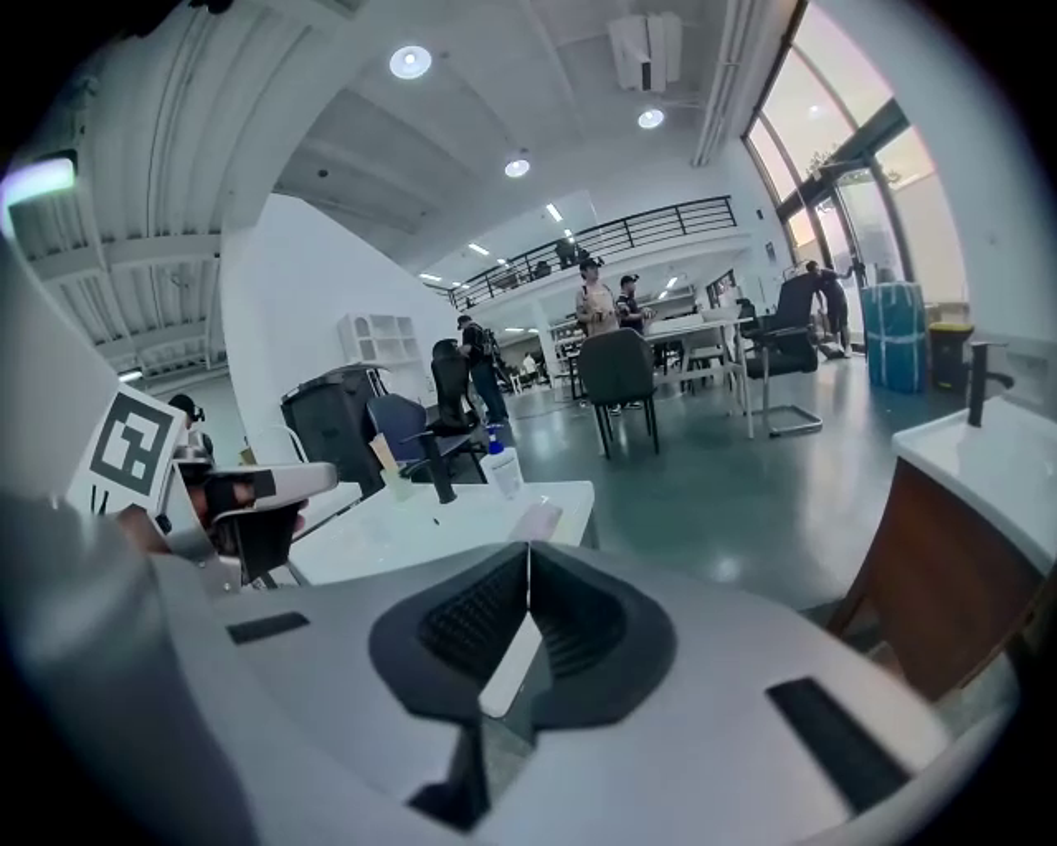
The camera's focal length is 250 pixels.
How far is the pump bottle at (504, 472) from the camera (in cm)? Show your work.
Physical span ~ 12.3 cm
Opposite edges: (487, 437), (516, 495)
Span in the image = sqrt((516 - 487)**2 + (495 - 437)**2) = 65 px
Distance from the camera = focal length * physical span / span in the image = 250 * 12.3 / 65 = 47.3 cm
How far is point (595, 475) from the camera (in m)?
1.424
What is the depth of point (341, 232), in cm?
216.7
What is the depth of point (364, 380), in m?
1.310
